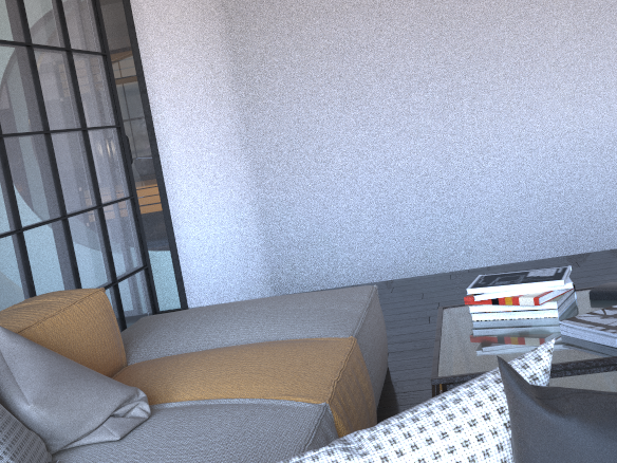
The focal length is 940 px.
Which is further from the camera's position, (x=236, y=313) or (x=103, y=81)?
(x=103, y=81)

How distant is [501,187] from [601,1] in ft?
3.92

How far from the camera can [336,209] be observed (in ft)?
19.0

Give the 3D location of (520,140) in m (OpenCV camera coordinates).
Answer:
(1.25, -0.54, 5.57)

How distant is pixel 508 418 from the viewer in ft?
3.07

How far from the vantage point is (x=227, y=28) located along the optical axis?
5.75 metres

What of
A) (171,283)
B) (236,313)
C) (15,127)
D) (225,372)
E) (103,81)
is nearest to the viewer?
(225,372)

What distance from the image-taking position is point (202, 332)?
3.23 m

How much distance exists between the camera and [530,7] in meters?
5.46

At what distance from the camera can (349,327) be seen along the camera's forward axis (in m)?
3.10

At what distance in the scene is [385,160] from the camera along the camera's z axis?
225 inches

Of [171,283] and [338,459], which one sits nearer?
[338,459]

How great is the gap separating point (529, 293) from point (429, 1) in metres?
3.34

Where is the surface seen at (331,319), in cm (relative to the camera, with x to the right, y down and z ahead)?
(8, 30, 319)

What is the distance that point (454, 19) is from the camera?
18.2 ft

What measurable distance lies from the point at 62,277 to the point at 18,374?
6.39ft

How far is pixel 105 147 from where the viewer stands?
4.67m

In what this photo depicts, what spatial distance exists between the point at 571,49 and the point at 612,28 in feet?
0.82

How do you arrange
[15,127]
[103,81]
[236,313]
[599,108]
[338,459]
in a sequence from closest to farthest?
1. [338,459]
2. [236,313]
3. [15,127]
4. [103,81]
5. [599,108]

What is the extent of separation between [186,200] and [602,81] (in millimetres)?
2609

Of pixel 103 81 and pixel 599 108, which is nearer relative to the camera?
pixel 103 81

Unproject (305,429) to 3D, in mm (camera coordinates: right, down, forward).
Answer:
(-6, 443, 2091)

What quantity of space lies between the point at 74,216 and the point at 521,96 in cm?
276
